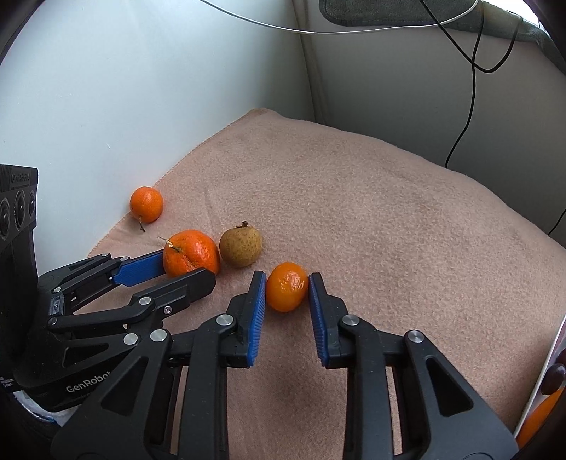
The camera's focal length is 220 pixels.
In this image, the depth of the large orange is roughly 12.8 cm.
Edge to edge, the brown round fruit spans 3.0 cm.
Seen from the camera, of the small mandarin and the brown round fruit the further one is the brown round fruit.
